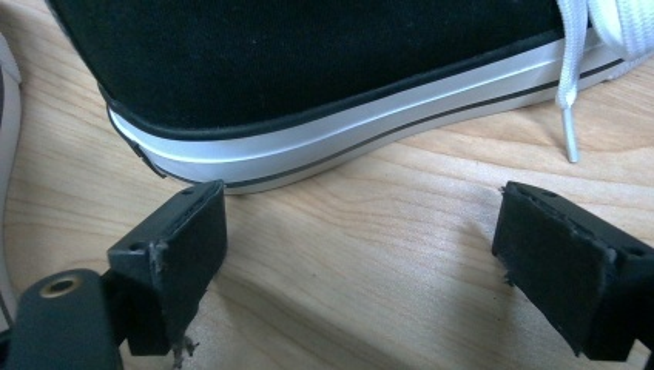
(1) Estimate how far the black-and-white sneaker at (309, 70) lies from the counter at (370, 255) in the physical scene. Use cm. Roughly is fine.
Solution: about 6 centimeters
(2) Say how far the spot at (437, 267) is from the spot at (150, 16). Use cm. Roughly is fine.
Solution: about 10 centimeters
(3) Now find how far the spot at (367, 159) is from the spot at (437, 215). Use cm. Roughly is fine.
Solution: about 3 centimeters
